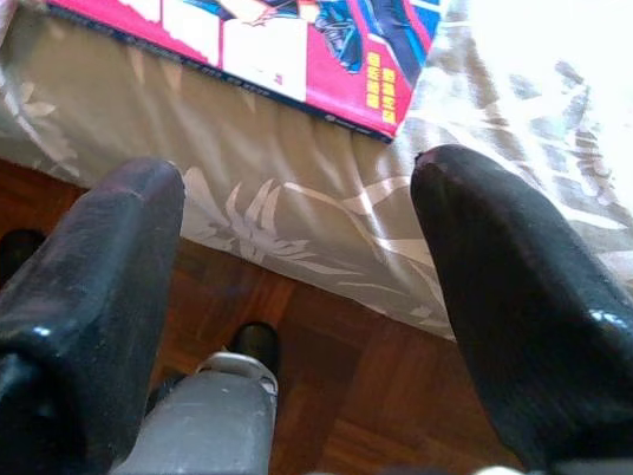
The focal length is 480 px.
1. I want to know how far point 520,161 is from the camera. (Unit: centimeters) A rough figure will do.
27 centimeters
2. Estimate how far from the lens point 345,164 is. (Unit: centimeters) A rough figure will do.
27 centimeters
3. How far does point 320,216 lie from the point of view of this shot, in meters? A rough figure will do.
0.29 meters
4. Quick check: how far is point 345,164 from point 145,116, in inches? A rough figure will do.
5 inches
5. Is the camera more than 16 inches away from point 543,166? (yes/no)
No
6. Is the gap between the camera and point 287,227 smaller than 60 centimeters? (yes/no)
Yes
